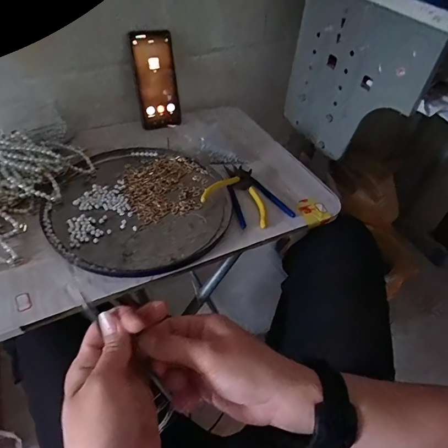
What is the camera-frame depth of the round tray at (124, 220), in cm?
52.0
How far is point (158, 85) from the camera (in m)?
0.64
